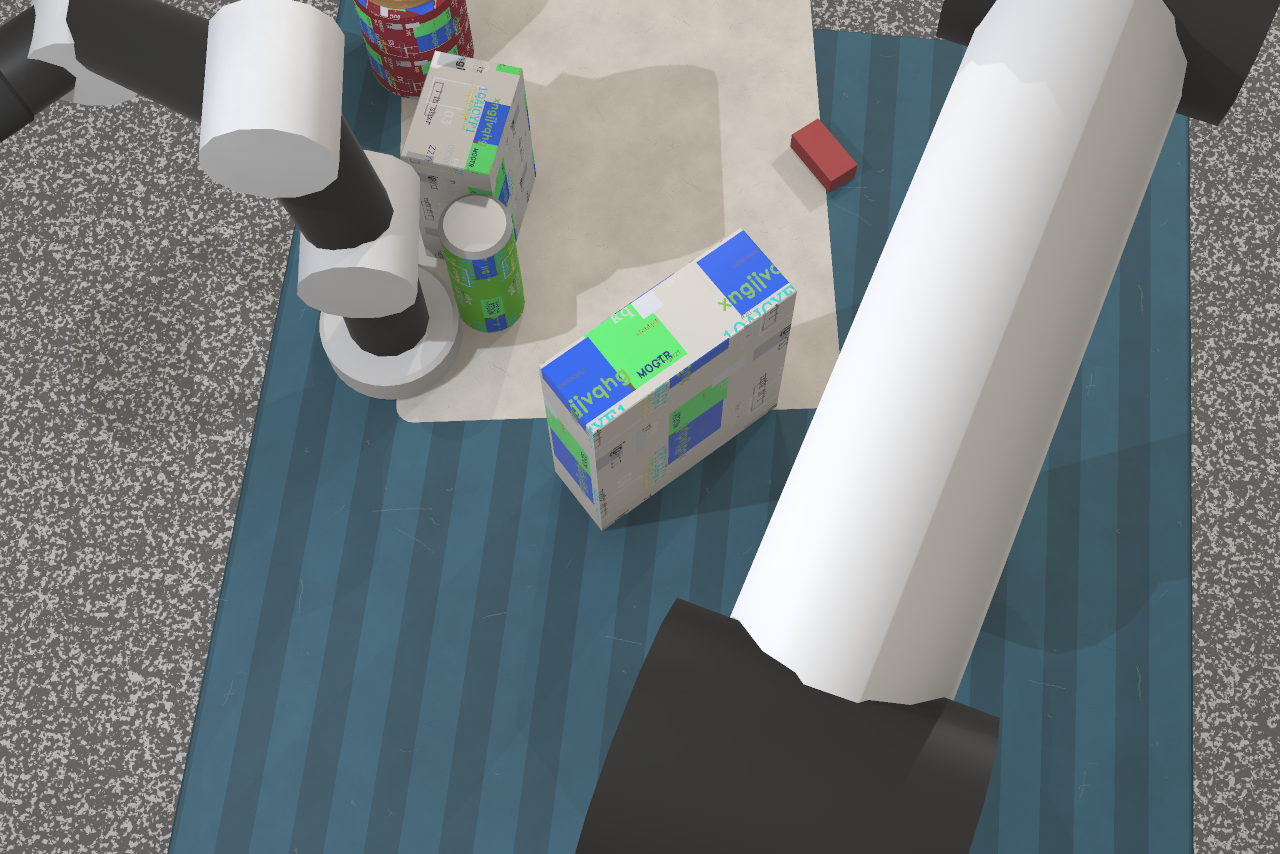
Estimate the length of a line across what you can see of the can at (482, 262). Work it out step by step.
Actual size ~ 5.1 cm
Endpoints: (448, 271), (517, 254)
Apparent size = sqrt((517 - 448)**2 + (271 - 254)**2) = 71 px
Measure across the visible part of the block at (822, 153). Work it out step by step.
Actual size ~ 5.7 cm
Endpoints: (801, 128), (845, 181)
Apparent size = sqrt((845 - 801)**2 + (181 - 128)**2) = 69 px
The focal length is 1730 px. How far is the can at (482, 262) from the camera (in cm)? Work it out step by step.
Depth = focal length * actual size / apparent size = 1730 * 5.1 / 71 = 124.3 cm
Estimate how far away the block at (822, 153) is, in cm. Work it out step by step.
Depth = focal length * actual size / apparent size = 1730 * 5.7 / 69 = 142.9 cm
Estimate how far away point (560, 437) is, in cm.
120.1
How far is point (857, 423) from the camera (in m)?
0.610
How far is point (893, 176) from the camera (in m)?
1.393
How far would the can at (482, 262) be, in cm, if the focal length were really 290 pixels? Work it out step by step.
Depth = focal length * actual size / apparent size = 290 * 5.1 / 71 = 20.8 cm
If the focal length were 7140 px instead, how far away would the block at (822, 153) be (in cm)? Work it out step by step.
Depth = focal length * actual size / apparent size = 7140 * 5.7 / 69 = 589.8 cm
